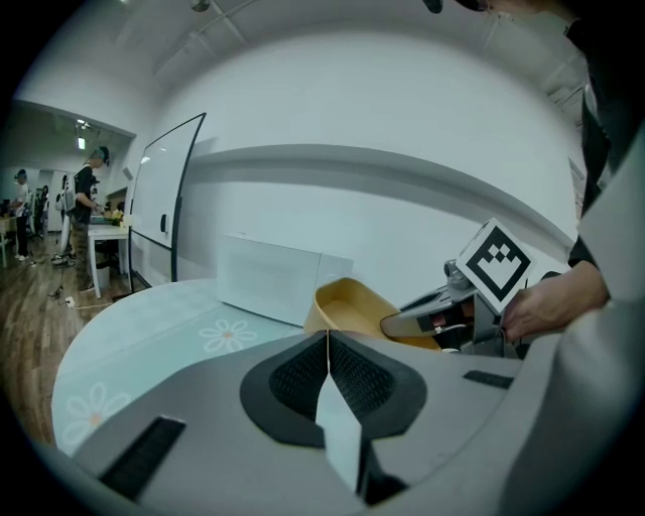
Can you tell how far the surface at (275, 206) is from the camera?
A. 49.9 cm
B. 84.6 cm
B
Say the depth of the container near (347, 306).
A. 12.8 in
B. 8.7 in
B
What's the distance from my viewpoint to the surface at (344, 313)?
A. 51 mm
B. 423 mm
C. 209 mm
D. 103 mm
C
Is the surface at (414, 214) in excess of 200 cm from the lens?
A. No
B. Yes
A
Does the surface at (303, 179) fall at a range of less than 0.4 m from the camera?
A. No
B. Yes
A
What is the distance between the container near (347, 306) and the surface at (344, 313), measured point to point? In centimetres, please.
1.5 cm.
